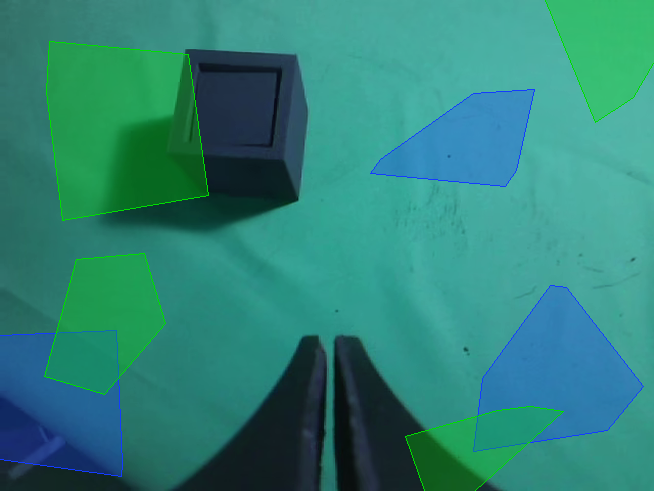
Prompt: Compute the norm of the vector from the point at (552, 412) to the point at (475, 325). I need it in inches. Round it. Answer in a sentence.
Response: The 3D distance between the point at (552, 412) and the point at (475, 325) comes to 3 inches.

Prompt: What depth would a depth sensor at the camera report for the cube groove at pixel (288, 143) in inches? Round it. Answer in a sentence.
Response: Looking through the camera, the cube groove at pixel (288, 143) is about 14 inches away.

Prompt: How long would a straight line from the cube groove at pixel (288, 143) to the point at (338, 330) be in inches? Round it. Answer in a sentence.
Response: The direct distance between the cube groove at pixel (288, 143) and the point at (338, 330) works out to 6 inches.

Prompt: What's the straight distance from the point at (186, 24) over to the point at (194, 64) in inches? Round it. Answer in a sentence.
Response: The straight-line distance between the point at (186, 24) and the point at (194, 64) is 5 inches.

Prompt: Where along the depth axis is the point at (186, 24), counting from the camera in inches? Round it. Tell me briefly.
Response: The depth at the point at (186, 24) is 18 inches.

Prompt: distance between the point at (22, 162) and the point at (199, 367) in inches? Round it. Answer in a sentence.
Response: distance from the point at (22, 162) to the point at (199, 367) is roughly 9 inches

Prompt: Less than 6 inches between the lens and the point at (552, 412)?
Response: No.

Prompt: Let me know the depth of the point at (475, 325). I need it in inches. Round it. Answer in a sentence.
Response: The range from the camera to the point at (475, 325) is 15 inches.

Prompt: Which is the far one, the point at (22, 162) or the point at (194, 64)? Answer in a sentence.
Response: Of the point at (22, 162) and the point at (194, 64), the one farther from the camera is the point at (22, 162).

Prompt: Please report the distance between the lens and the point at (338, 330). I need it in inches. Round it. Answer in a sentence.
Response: The distance between the lens and the point at (338, 330) is 15 inches.

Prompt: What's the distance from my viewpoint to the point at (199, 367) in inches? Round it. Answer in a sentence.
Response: The distance between the lens and the point at (199, 367) is 15 inches.

